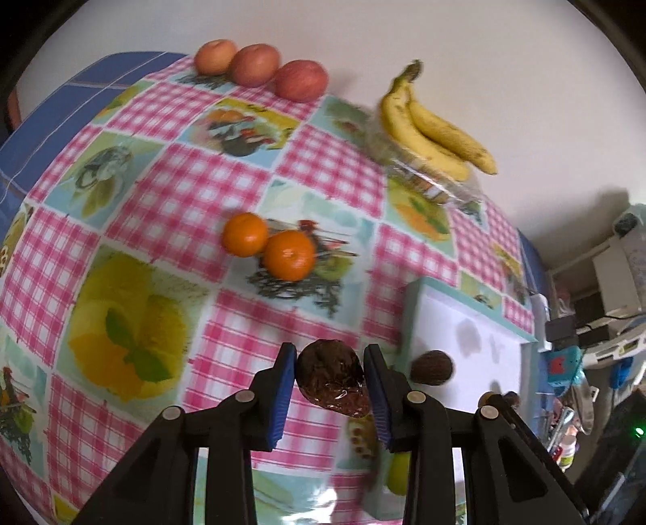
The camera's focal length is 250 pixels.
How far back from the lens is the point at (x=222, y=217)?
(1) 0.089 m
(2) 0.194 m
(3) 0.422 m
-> 2
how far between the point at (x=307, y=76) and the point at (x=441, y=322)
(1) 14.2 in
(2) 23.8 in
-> 1
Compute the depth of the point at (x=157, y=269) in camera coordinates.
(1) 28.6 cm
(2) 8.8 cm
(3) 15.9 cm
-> 3
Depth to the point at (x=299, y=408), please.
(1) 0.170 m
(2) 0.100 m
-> 1
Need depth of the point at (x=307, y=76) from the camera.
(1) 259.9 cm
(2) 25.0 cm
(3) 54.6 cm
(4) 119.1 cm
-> 2
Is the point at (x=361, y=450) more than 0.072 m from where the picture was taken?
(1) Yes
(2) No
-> 1
